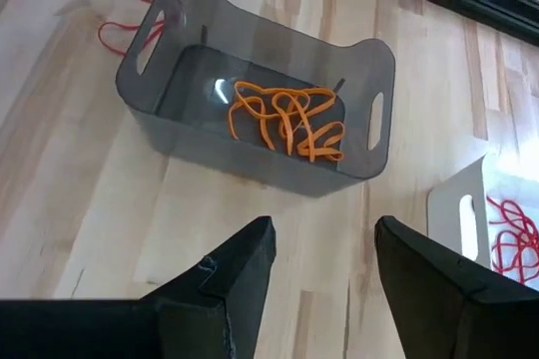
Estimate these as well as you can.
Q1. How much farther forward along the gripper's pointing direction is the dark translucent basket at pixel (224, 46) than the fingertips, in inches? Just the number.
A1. 9.8

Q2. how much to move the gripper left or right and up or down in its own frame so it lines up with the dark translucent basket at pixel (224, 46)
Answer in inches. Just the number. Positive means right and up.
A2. (-3.4, 2.5)

